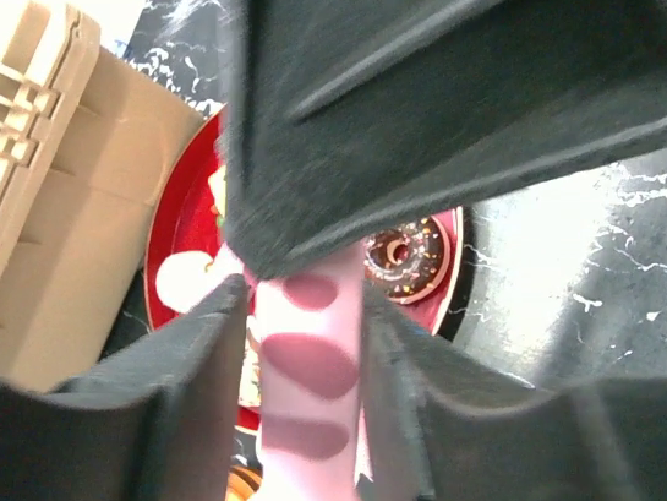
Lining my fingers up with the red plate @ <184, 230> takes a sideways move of 11.7 cm left.
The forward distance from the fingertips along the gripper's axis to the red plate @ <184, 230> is 24.5 cm.
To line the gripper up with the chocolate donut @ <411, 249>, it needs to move 7.4 cm right.
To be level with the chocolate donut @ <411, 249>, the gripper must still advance 13.5 cm.
